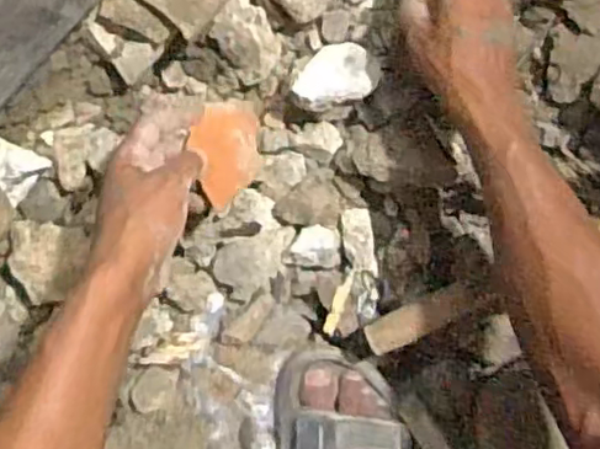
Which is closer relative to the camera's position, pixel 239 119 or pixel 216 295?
pixel 239 119

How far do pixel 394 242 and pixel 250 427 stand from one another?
0.194 m

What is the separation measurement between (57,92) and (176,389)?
0.254 meters

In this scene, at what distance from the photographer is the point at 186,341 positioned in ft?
2.042

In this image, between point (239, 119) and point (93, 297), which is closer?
point (93, 297)

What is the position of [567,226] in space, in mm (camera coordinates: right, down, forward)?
(166, 1, 457)

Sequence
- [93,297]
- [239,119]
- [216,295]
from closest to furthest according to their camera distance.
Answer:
[93,297]
[239,119]
[216,295]

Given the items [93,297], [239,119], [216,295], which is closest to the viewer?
[93,297]

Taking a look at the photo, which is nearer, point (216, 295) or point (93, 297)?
point (93, 297)

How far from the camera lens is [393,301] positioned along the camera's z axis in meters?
0.652

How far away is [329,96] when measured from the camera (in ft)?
1.887

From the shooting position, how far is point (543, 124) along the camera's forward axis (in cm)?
62.4

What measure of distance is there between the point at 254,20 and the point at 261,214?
15.8 centimetres

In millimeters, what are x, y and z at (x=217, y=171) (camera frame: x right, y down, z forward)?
(-60, -40, 555)

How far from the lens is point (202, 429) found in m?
0.638

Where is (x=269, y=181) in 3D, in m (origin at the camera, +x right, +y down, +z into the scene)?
(-0.025, -0.037, 0.627)

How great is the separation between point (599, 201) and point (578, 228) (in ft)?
0.614

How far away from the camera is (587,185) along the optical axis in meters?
0.629

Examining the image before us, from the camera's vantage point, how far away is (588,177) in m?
0.626

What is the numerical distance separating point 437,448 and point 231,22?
40.1 centimetres

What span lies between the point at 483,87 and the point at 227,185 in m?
0.198

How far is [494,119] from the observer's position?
482mm

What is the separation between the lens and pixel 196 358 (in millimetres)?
638
